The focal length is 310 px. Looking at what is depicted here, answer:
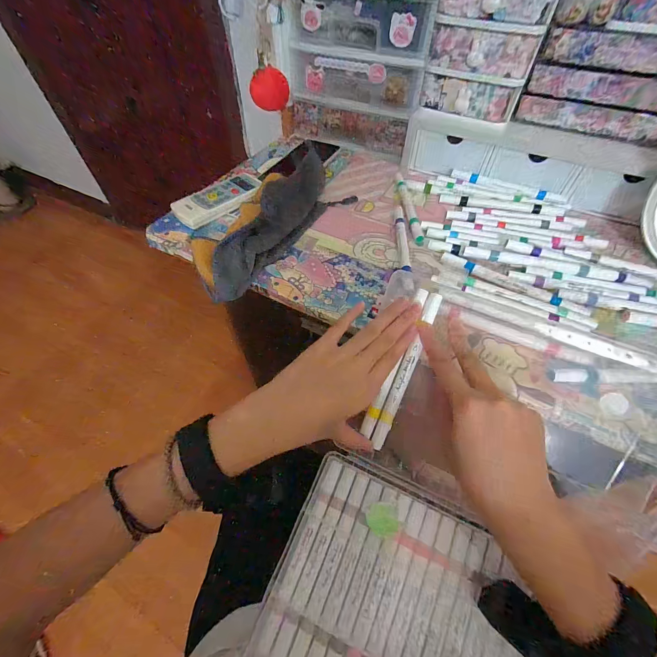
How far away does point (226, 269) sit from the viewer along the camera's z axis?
0.348 metres

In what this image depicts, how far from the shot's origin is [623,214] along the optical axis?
0.432 m

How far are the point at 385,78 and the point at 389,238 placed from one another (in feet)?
0.885

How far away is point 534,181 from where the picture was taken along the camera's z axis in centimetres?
45.6

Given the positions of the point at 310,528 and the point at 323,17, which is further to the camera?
the point at 323,17

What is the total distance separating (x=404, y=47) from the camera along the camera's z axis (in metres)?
0.441

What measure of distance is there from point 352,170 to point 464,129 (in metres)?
0.178

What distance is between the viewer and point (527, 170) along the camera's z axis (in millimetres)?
454

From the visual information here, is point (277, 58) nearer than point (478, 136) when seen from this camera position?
No

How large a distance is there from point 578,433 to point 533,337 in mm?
95

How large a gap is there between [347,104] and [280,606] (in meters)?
0.677

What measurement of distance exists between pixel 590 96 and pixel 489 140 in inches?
4.73

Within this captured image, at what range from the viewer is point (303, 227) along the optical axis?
425 mm

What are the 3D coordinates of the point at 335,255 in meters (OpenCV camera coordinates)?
(0.009, -0.094, 0.400)

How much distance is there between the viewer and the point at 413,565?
11.09 inches

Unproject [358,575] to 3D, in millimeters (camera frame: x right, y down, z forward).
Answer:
(27, 224, 282)

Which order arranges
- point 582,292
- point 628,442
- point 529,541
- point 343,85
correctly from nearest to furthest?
point 529,541, point 628,442, point 582,292, point 343,85

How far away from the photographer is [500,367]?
0.303m

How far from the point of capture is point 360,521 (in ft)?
0.978

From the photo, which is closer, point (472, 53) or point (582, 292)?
point (582, 292)

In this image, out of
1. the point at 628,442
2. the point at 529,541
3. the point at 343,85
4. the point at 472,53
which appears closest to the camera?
the point at 529,541

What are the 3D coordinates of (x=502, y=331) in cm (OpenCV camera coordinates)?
(18.1, 0.3, 32.3)

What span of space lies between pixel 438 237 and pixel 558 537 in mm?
325
